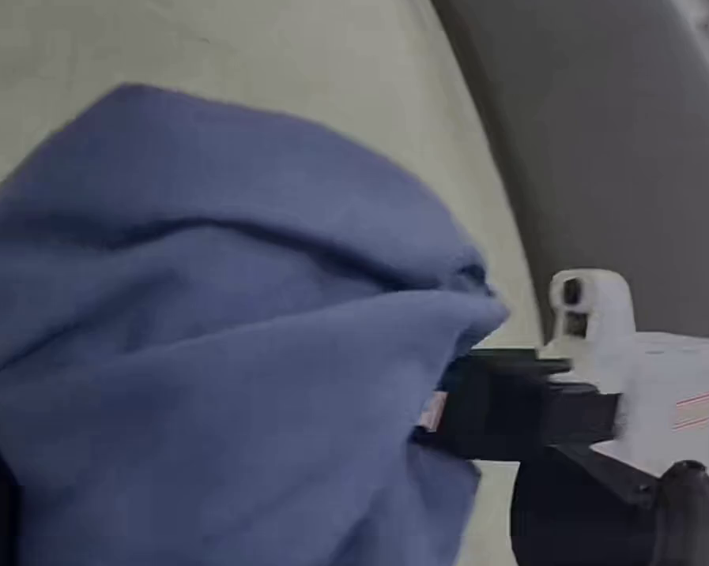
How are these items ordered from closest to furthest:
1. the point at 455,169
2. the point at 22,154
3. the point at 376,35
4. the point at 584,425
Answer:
the point at 22,154 → the point at 584,425 → the point at 376,35 → the point at 455,169

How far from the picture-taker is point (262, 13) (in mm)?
224

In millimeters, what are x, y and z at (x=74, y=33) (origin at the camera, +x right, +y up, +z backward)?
(-92, 84, -114)

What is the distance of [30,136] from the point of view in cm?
9.7

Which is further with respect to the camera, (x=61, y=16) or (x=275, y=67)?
(x=275, y=67)

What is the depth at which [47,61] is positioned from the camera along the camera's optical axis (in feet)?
0.34

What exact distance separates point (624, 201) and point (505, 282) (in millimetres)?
319

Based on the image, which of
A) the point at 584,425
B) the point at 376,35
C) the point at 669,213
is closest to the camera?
the point at 584,425

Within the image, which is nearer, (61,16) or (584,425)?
(61,16)

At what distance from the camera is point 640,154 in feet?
2.22

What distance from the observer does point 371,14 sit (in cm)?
41.6

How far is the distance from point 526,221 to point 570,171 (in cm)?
12.2

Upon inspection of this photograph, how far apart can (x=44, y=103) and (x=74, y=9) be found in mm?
45

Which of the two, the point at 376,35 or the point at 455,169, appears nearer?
the point at 376,35

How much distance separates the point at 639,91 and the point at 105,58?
33.81 inches

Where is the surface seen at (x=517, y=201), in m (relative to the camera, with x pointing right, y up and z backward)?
(0.304, 0.143, -0.795)

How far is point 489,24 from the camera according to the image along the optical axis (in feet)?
2.67

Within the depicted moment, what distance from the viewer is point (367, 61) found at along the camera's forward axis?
356 mm

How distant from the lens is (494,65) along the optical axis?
2.667ft

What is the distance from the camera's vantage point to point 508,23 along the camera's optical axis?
2.599ft

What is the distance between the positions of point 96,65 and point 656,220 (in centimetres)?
81.7

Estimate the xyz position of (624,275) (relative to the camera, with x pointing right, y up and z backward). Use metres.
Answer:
(0.467, 0.001, -0.696)

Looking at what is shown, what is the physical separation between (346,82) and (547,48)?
67.1 centimetres
